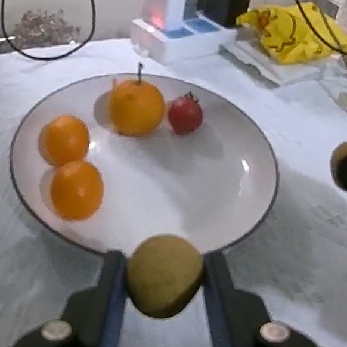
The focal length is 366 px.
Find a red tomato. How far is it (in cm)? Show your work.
Position in the image: (184, 114)
Endpoints: (178, 96), (191, 132)
Span in the image = sqrt((191 - 178)**2 + (132 - 96)**2) = 38 px
Actual span ~ 2.9 cm
Distance from the camera = focal length * actual span / span in the image = 366 * 2.9 / 38 = 27.9 cm
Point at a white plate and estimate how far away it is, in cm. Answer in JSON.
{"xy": [195, 187], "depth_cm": 24.9}
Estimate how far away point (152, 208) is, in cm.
23.2
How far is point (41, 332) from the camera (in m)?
0.077
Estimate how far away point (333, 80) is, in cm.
40.2
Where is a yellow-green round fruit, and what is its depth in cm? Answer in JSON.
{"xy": [165, 289], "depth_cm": 10.5}
